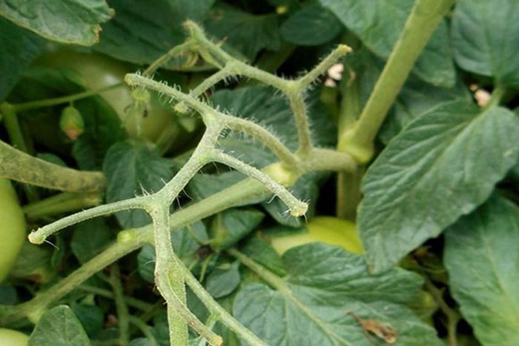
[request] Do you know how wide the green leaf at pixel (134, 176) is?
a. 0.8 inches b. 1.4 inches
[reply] b.
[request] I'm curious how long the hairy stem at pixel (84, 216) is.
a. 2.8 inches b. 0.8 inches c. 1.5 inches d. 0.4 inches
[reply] c.
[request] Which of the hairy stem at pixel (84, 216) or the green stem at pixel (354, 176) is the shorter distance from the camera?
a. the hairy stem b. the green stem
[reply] a.
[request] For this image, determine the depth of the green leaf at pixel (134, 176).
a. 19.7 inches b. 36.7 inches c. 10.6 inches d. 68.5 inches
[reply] a.
